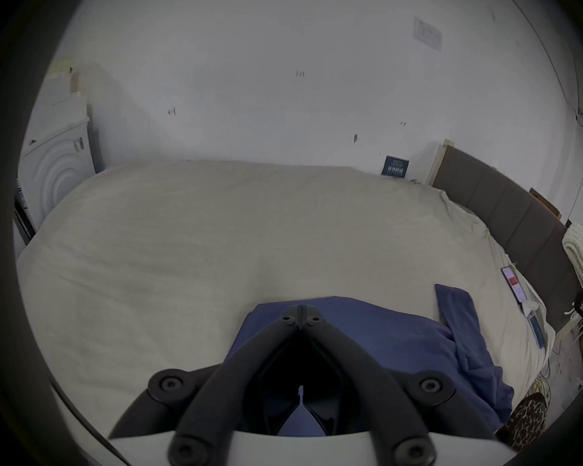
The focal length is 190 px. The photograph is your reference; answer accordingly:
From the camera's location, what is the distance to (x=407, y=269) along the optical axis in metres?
0.400

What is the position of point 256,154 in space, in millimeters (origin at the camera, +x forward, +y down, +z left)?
(911, -401, 184)

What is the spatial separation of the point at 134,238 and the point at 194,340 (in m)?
0.311

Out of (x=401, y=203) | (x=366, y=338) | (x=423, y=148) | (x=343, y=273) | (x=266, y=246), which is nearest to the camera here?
(x=366, y=338)

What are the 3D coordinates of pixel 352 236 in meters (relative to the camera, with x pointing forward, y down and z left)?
(0.476, 0.010, -0.158)

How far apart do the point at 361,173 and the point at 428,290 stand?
2.368ft

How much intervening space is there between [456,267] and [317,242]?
43.2 centimetres

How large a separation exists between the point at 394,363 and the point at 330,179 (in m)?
0.715

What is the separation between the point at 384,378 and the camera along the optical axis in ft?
0.152

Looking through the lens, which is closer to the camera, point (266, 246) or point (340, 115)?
point (266, 246)

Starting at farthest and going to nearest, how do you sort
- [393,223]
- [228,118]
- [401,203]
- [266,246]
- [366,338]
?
[228,118] → [401,203] → [393,223] → [266,246] → [366,338]

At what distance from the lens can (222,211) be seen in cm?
49.9

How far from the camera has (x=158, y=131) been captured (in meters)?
0.766

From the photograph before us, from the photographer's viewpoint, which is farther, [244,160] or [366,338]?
[244,160]

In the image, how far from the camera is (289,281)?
34.9cm

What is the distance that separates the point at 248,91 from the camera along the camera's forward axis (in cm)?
71.0

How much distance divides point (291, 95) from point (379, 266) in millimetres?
827

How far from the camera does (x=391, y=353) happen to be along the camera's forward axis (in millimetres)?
227

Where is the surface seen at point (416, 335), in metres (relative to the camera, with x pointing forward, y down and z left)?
(0.245, 0.178, -0.209)

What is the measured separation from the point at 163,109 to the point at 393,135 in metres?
1.262

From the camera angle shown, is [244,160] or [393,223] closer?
[393,223]

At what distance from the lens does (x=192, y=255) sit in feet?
1.192

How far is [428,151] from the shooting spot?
0.919 m
